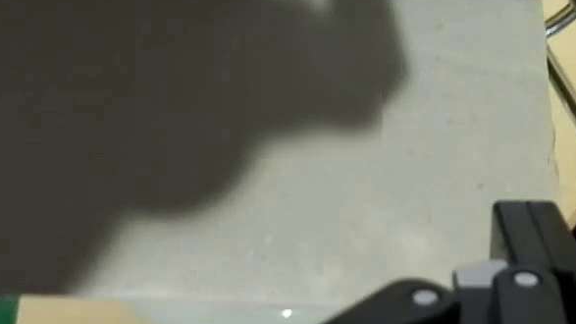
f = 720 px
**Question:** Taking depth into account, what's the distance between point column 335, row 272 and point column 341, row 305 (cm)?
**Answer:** roughly 1.1 cm

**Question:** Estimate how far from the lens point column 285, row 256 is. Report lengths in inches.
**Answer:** roughly 9.0 in

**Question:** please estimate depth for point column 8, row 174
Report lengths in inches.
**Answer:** roughly 8.3 in

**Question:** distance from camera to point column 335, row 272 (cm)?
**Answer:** roughly 23.2 cm

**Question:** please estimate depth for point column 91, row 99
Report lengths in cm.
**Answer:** roughly 22.5 cm

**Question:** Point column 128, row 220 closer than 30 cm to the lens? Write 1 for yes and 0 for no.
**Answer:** 1

